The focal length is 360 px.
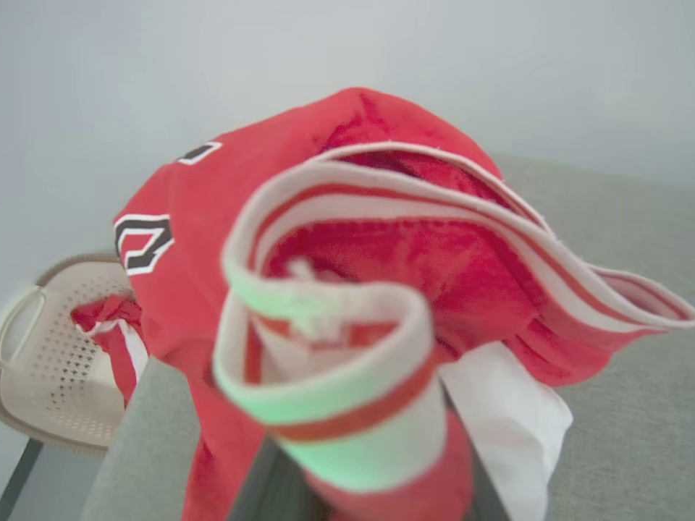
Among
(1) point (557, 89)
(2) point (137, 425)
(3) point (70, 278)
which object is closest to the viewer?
(2) point (137, 425)

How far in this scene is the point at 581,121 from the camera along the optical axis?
1.194 feet

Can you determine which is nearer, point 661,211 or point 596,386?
point 596,386

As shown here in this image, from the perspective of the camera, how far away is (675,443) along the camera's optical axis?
19.2 cm

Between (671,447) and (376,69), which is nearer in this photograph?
(671,447)

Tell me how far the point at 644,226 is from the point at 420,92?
27.2 centimetres

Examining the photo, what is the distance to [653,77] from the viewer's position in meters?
0.296

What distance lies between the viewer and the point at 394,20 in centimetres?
34.9

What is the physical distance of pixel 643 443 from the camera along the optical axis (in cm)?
19.4

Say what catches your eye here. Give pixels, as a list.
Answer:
- beige mesh basket (47,361)

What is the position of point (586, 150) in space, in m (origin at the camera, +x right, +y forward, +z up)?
(0.277, 0.389, 0.128)

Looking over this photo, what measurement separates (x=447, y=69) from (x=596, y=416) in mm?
350

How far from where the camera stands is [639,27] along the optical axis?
26.9cm

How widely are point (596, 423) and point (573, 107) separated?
315 millimetres

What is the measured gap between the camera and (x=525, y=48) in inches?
12.67

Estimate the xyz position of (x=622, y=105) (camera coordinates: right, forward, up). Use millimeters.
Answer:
(278, 331, 157)

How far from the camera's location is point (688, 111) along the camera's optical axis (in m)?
0.308

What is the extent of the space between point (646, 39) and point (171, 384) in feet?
1.533
